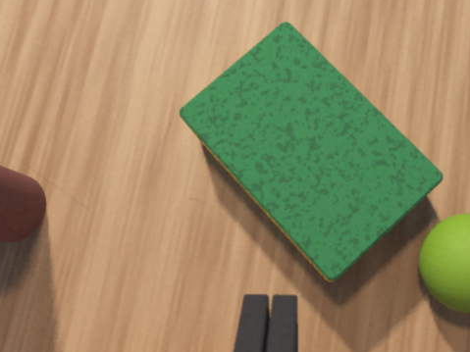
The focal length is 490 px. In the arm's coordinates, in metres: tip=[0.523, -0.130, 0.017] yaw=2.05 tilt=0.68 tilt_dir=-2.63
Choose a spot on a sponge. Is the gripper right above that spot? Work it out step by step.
Sponge: pixel (310, 150)
Spot straight below the gripper: (291, 314)
Gap right in the picture: about 0.009 m
Gap up in the picture: about 0.064 m
Picture right, in the arm's axes = (cos(yaw), sin(yaw)) = (cos(2.05), sin(2.05)) = (-0.461, 0.887)
Picture up, in the arm's axes = (-sin(yaw), cos(yaw)) = (-0.887, -0.461)
Move = gap right * picture right + gap up * picture up = 0.009 * (-0.461, 0.887) + 0.064 * (-0.887, -0.461) = (-0.061, -0.022) m
Target = tip + move = (0.523, -0.130) + (-0.061, -0.022) = (0.462, -0.152) m
Distance to move = sqrt((-0.061)^2 + (-0.022)^2) = 0.065 m
Lined up (within 0.02 m)? 0.065 >= 0.02, so no
